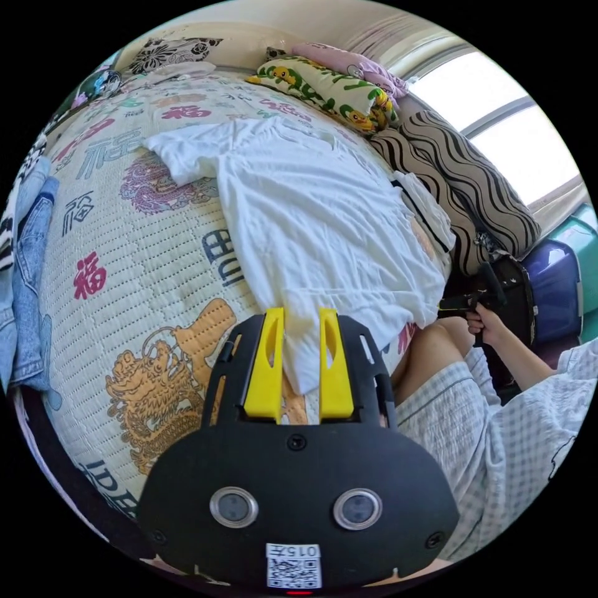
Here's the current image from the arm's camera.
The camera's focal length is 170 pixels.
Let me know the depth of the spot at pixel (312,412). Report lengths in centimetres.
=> 16.4 cm
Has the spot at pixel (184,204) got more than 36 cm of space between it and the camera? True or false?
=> False
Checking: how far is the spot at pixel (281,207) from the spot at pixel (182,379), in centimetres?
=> 22.7 cm
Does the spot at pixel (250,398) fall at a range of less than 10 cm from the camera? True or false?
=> True
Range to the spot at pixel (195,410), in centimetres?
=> 11.8 cm
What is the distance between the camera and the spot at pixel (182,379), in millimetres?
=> 123 mm
